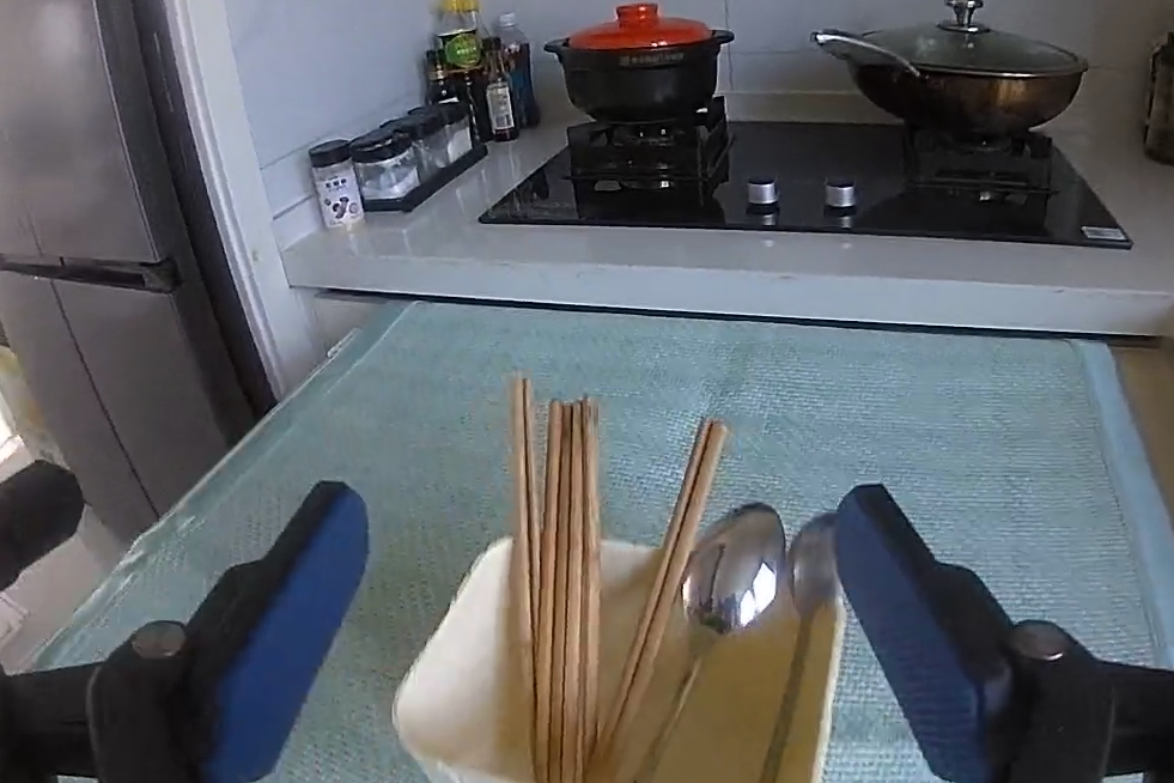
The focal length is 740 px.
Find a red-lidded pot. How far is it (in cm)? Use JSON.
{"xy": [645, 66], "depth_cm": 87.7}
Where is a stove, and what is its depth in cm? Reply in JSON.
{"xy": [871, 180], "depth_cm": 86.2}
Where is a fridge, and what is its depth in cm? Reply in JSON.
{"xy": [41, 87], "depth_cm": 85.5}
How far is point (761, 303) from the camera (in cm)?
69.7
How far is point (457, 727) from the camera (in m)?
0.28
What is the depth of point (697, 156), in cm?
92.0
